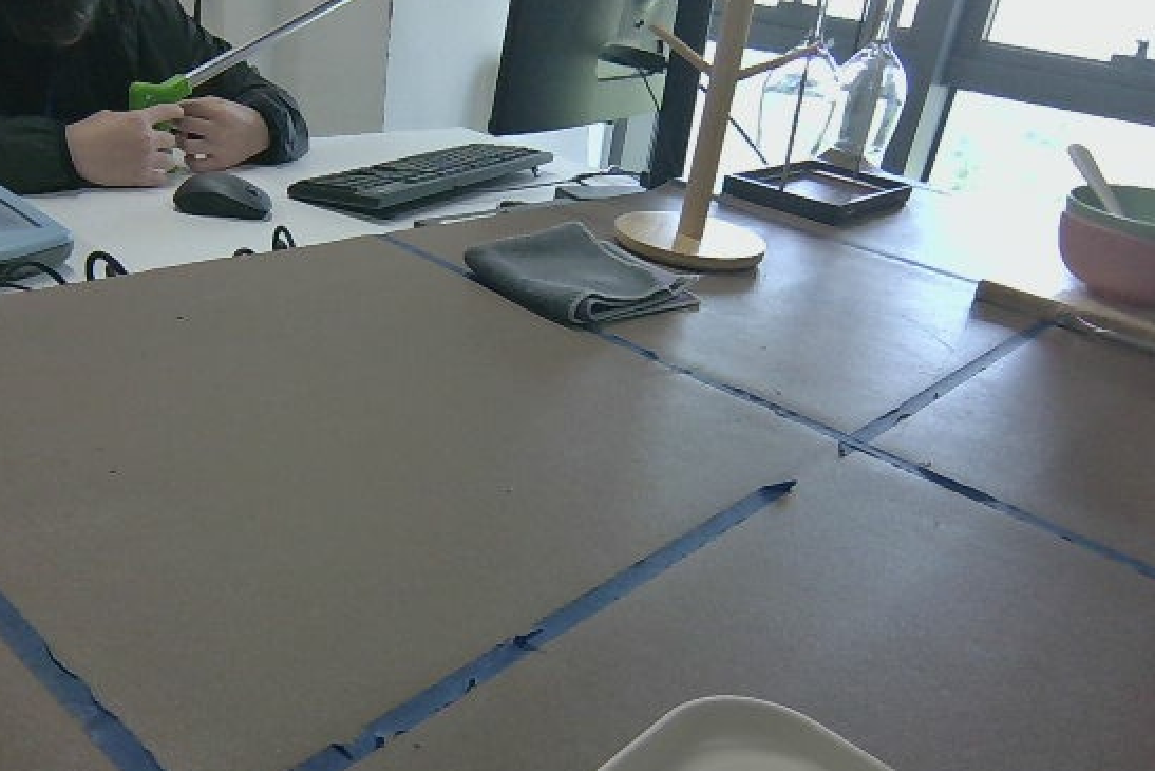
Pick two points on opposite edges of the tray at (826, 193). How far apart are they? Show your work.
Real span ≈ 18.5 cm
Opposite edges: (736, 173), (899, 209)
Span in pixels = √((899 − 736)² + (209 − 173)²) = 167 px
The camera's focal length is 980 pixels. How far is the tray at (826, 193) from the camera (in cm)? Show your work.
Depth = focal length × real span / span in pixels = 980 × 18.5 / 167 = 108.6 cm
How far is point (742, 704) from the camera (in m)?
0.312
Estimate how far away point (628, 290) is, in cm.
68.0
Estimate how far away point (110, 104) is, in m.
1.305
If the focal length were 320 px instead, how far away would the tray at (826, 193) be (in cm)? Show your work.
Depth = focal length × real span / span in pixels = 320 × 18.5 / 167 = 35.4 cm
